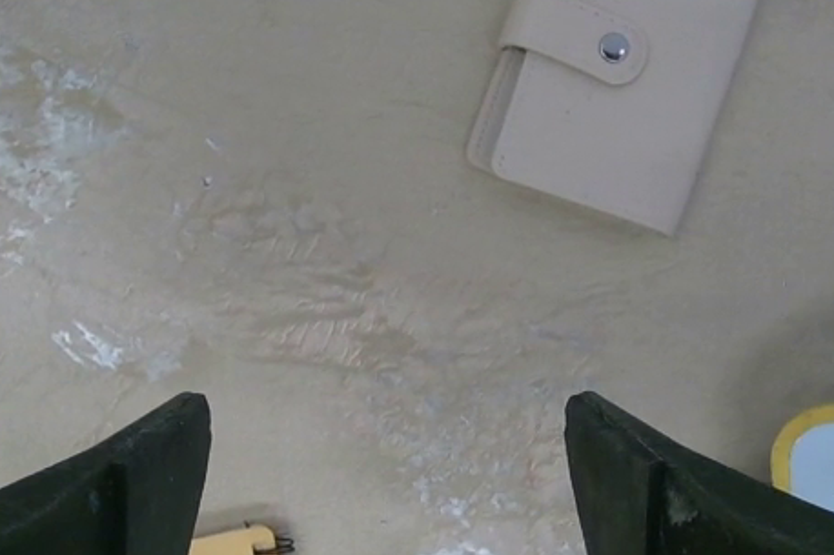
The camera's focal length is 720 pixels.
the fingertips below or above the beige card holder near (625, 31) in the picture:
below
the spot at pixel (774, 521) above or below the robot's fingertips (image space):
below
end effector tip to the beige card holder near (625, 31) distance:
0.168m
